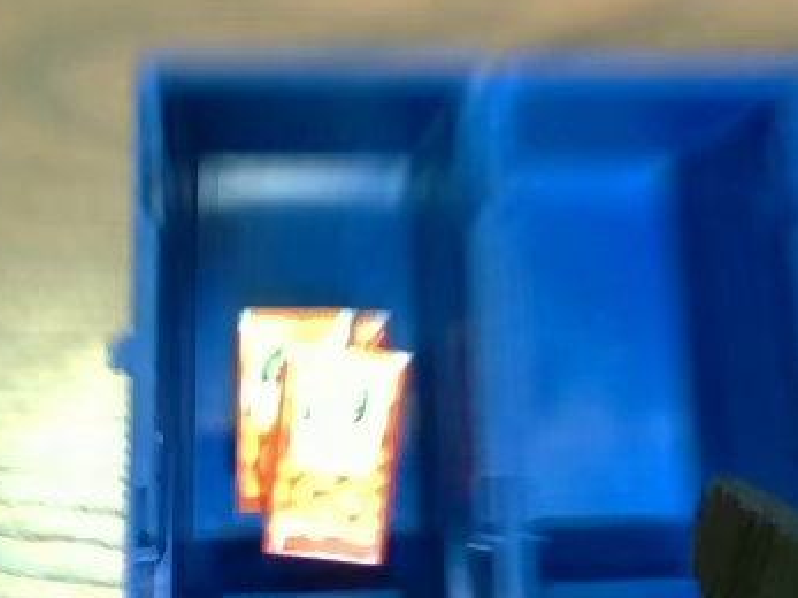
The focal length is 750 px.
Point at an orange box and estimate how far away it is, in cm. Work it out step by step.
Location: (341, 382)
Edge pixels: (322, 558), (350, 348)
Size in the image = sqrt((350 - 322)^2 + (558 - 348)^2) = 212 px
True size ≈ 6.3 cm
Depth = focal length * true size / size in the image = 750 * 6.3 / 212 = 22.3 cm
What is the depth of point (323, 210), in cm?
28.4
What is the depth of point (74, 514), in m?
0.262
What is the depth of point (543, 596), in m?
0.241
